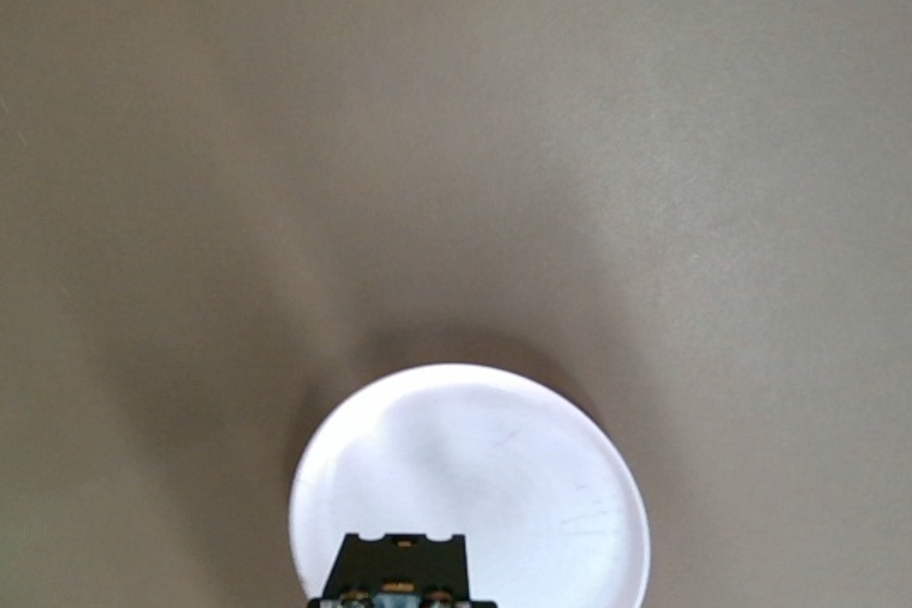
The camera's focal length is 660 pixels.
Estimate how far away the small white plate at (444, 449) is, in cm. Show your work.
True size ~ 18.0 cm
Edge pixels: (307, 450), (647, 564)
Apparent size = sqrt((647 - 307)**2 + (564 - 450)**2) = 359 px
Distance = focal length * true size / apparent size = 660 * 18.0 / 359 = 33.1 cm
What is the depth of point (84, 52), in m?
0.348
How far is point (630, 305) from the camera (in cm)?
31.1
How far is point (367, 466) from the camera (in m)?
0.355
